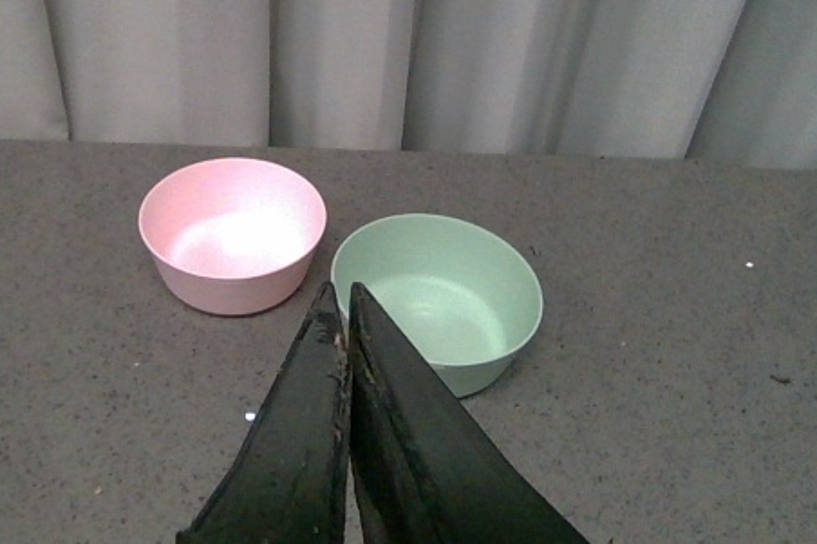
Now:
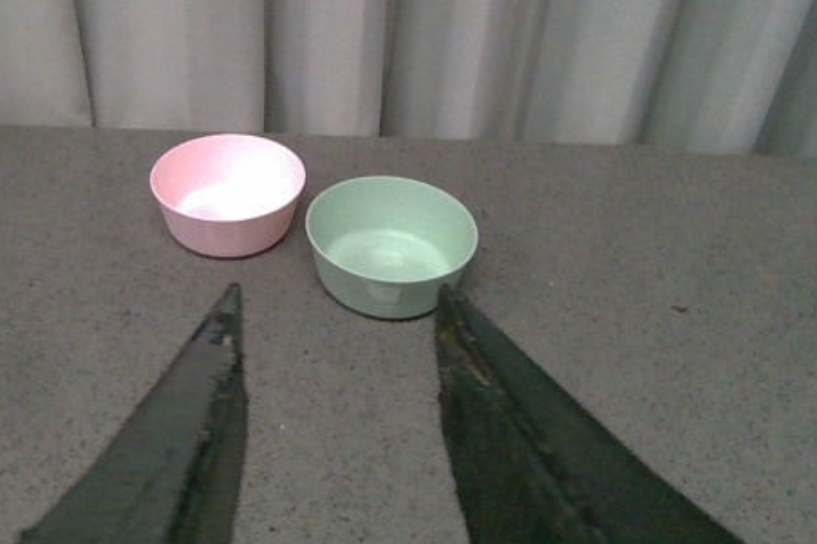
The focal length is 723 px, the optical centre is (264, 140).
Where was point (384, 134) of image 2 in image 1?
[407, 148]
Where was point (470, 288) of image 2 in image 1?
[528, 353]
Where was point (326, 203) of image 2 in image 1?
[354, 246]
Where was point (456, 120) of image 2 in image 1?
[491, 131]
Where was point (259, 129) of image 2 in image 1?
[263, 142]
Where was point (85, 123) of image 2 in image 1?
[61, 136]
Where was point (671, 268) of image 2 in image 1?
[761, 322]
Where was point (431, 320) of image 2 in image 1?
[486, 399]
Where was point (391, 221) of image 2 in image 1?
[428, 266]
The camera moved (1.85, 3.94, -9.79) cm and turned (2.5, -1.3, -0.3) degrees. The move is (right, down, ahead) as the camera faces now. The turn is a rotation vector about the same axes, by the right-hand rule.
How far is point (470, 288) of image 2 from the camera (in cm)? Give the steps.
Match in image 1: (528, 353)
Lens distortion: small
With the camera's turn undone = (528, 353) rotated by (-2.5, 1.3, 0.3) degrees = (549, 391)
Parallax in y = 391 − 288 = 103 px
Pixels from centre = 391 − 140 = 251 px
Depth = (focal length × move down − pixels from centre × move ahead) ÷ parallax = (723 × 3.94 − 251 × (-9.79)) ÷ 103 = (2848.62 − (-2457.29)) ÷ 103 = 5305.91 ÷ 103 = 51.5 cm
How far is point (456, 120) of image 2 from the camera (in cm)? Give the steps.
Match in image 1: (491, 131)
Lens distortion: small
With the camera's turn undone = (491, 131) rotated by (-2.5, 1.3, 0.3) degrees = (509, 164)
Parallax in x = 509 − 456 = 53 px
Pixels from centre = 509 − 264 = 245 px
Depth = (focal length × move right − pixels from centre × move ahead) ÷ parallax = (723 × 1.85 − 245 × (-9.79)) ÷ 53 = (1337.55 − (-2398.55)) ÷ 53 = 3736.1 ÷ 53 = 70.5 cm
